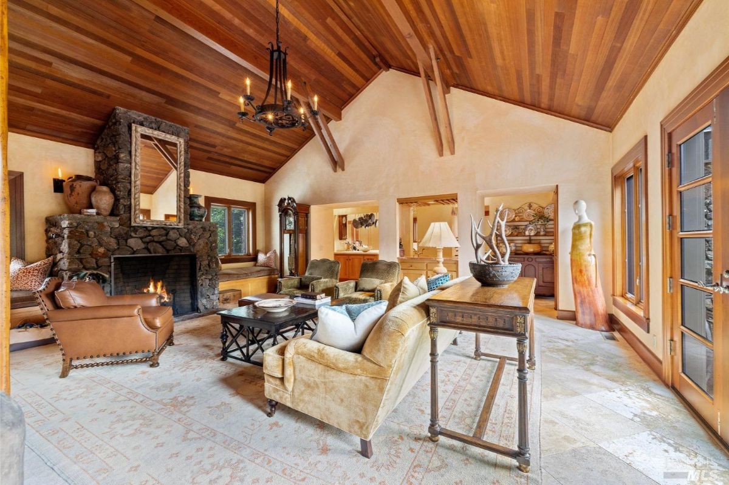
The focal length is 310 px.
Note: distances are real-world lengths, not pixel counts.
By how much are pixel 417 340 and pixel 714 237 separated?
1.87 m

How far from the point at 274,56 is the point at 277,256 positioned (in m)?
4.64

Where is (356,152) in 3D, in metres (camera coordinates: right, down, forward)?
(-0.16, -1.86, 6.35)

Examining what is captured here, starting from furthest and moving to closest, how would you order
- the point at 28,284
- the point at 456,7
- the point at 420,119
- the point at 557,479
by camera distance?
the point at 420,119 → the point at 28,284 → the point at 456,7 → the point at 557,479

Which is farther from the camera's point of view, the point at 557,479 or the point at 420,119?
the point at 420,119

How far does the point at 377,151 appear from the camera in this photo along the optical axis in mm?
6105

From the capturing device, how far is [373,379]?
165 cm

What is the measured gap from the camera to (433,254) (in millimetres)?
7855

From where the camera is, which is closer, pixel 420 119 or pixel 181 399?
pixel 181 399

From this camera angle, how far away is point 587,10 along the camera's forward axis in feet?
7.41

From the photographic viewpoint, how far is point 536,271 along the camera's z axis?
623 centimetres

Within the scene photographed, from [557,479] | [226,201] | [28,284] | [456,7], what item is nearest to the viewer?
[557,479]

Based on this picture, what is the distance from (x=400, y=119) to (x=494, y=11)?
3.15m

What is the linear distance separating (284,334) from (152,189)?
3073 millimetres

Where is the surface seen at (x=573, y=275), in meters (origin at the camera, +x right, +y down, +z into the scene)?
(2.81, 0.45, 4.13)

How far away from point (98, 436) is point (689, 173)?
4.30 m

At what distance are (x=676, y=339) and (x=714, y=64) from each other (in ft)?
6.15

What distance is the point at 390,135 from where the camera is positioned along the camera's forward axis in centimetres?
596

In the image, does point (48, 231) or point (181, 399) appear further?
point (48, 231)

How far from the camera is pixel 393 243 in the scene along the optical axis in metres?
5.95

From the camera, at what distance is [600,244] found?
434cm

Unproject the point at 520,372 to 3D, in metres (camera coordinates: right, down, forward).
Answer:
(0.79, 0.66, 1.56)

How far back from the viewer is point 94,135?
14.9 feet
